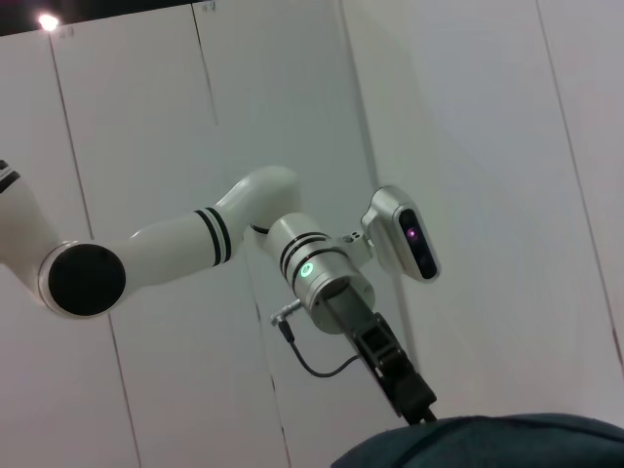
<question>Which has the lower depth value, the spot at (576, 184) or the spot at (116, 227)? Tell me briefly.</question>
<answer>The spot at (576, 184), it seems.</answer>
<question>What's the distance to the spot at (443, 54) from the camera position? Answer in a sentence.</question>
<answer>It's roughly 3.3 feet from the lens.</answer>
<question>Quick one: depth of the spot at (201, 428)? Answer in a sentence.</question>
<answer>The camera is 4.9 feet from the spot at (201, 428).</answer>
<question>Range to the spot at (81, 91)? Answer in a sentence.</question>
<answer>Its depth is about 5.0 feet.</answer>
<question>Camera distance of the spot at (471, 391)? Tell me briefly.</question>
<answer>Around 3.9 feet.</answer>
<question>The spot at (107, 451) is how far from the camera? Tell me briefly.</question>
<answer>Maybe 4.8 feet.</answer>
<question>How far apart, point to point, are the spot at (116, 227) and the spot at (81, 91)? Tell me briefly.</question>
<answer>About 1.2 feet, straight-line.</answer>
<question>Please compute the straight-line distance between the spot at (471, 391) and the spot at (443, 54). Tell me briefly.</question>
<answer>2.2 feet</answer>
